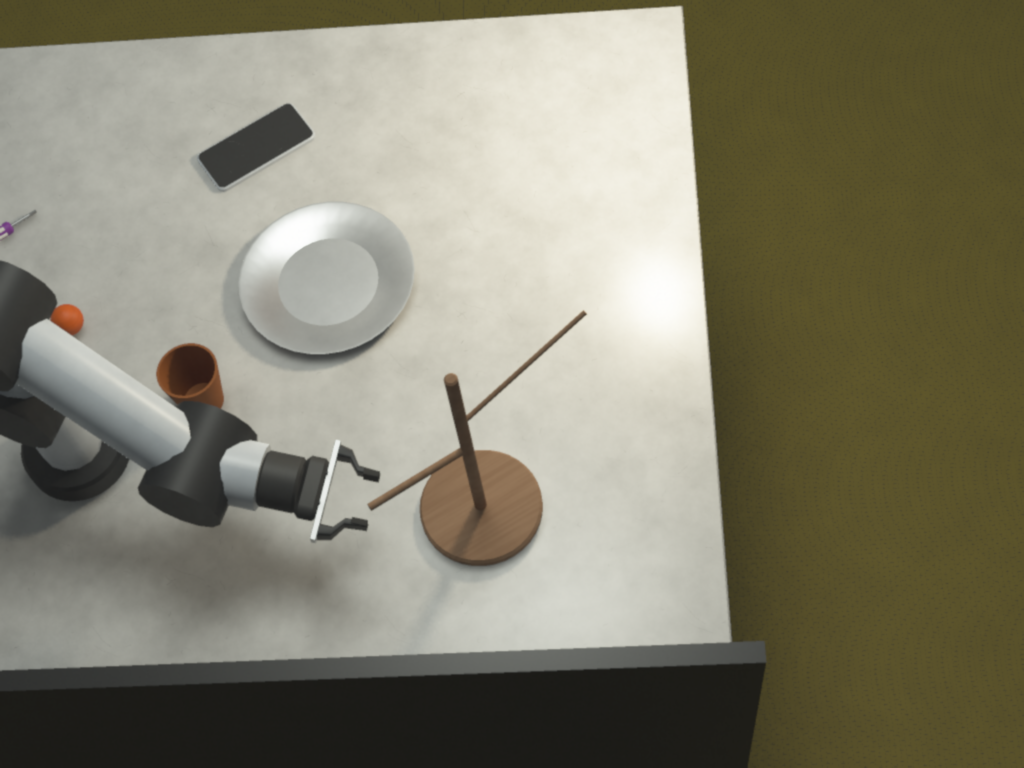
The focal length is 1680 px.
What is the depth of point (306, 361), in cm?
203.5
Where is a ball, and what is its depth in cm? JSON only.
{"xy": [68, 318], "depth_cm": 204.6}
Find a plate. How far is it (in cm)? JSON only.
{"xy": [326, 277], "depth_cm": 208.3}
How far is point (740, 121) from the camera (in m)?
3.234
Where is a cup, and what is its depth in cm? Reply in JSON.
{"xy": [190, 375], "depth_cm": 201.0}
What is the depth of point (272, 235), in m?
2.105
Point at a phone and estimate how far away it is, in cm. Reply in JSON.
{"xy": [256, 147], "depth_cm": 217.7}
